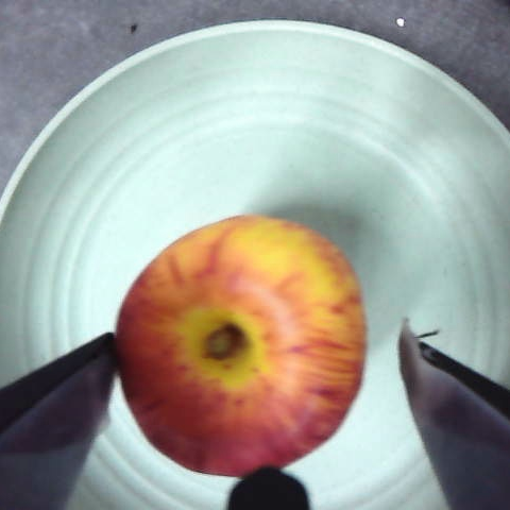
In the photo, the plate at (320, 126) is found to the right of the gripper.
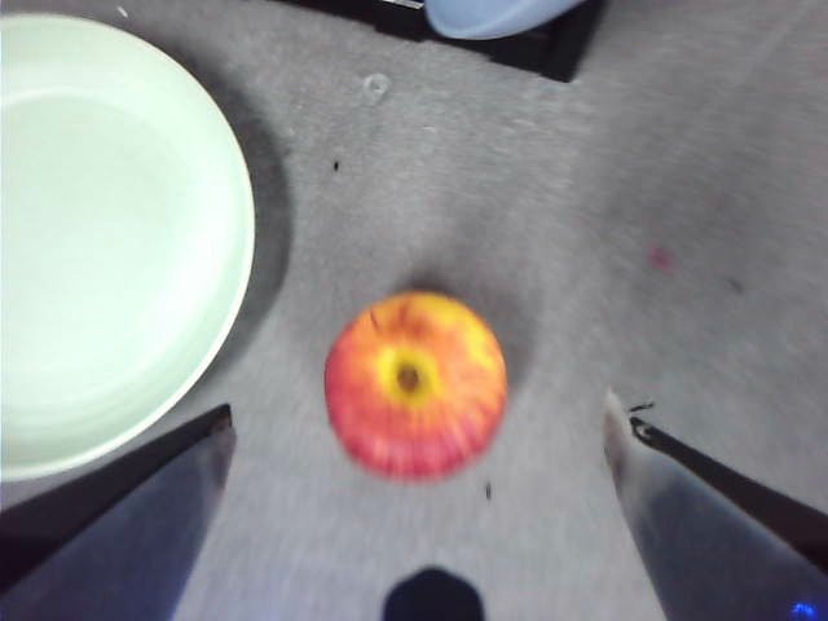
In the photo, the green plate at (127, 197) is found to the left of the gripper.
